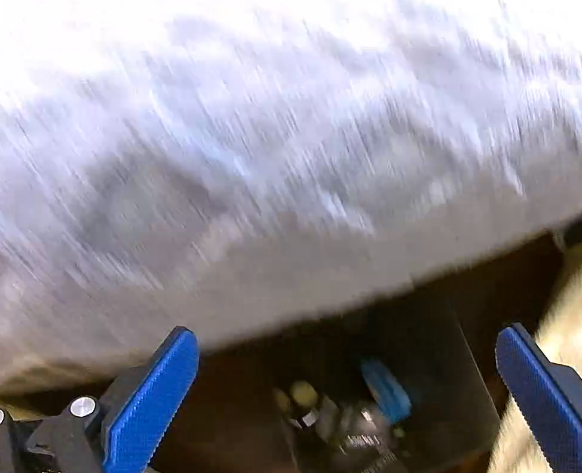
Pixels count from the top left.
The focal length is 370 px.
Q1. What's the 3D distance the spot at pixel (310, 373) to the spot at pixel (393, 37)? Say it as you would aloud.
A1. Twenty-nine centimetres

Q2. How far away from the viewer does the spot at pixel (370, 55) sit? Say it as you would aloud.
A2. Thirteen centimetres

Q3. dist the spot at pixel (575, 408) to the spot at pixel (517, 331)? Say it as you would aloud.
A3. Four centimetres

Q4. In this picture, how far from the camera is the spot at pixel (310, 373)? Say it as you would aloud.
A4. Thirty-three centimetres

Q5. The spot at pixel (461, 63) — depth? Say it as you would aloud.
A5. Fourteen centimetres

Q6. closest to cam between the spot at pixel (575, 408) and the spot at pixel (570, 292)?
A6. The spot at pixel (575, 408)

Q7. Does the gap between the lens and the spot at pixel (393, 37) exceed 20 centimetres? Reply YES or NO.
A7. NO

